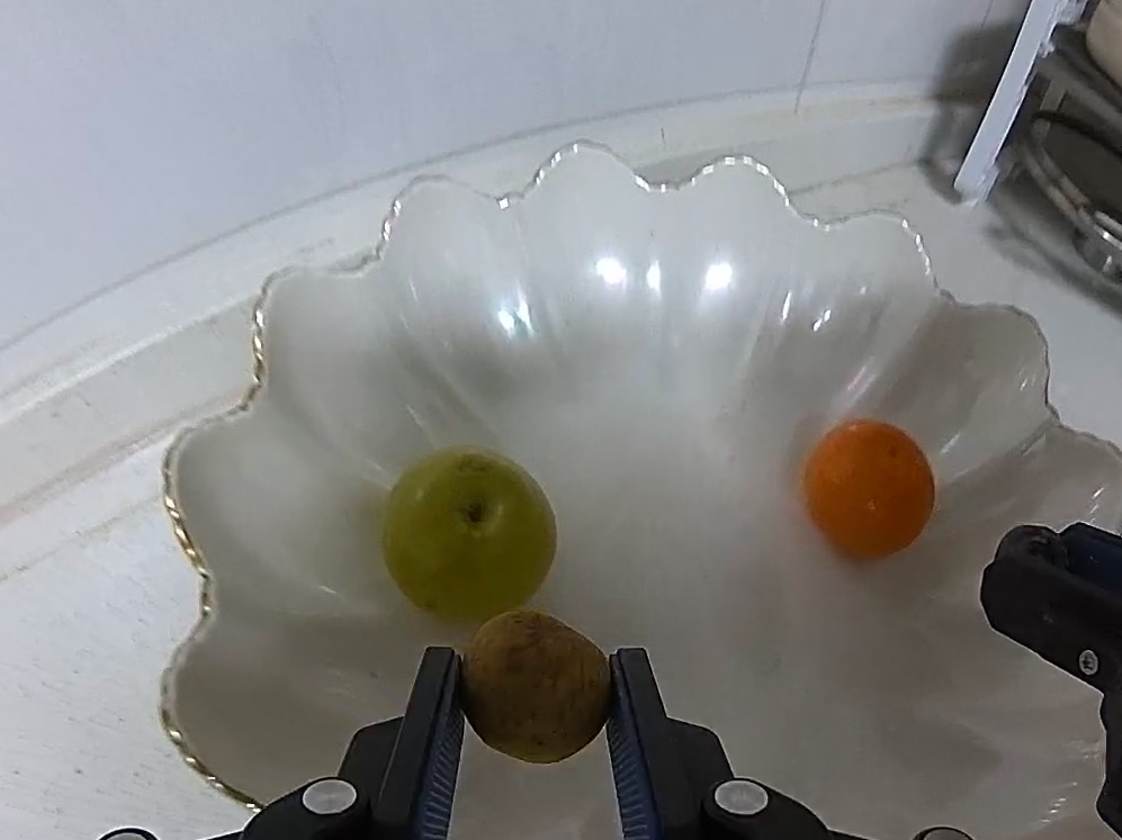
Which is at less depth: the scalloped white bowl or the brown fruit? The brown fruit
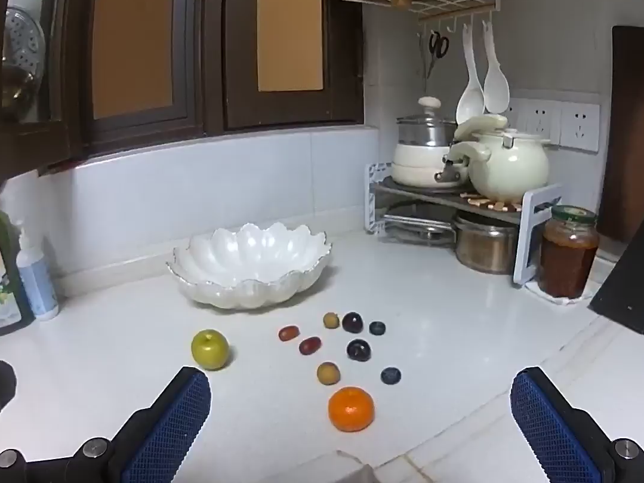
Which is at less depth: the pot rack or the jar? The jar
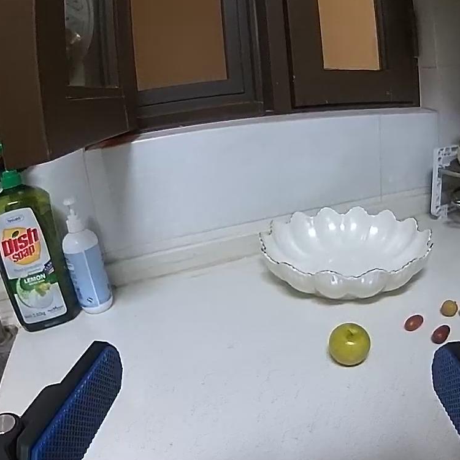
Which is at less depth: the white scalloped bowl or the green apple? The green apple
